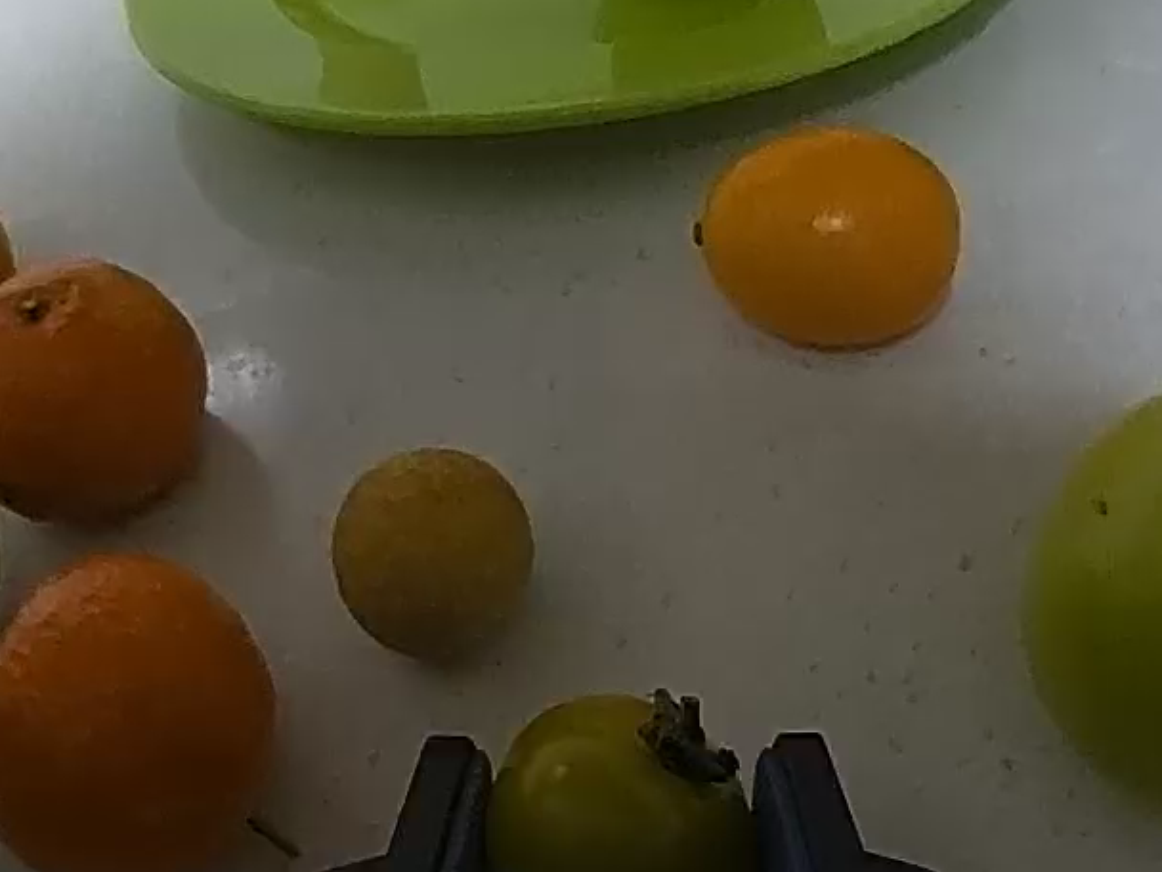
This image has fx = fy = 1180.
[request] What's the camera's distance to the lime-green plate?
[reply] 247mm
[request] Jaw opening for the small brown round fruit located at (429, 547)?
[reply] 26mm
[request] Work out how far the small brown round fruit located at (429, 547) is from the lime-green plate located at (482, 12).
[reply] 151mm
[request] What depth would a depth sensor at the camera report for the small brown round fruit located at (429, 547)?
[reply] 141mm
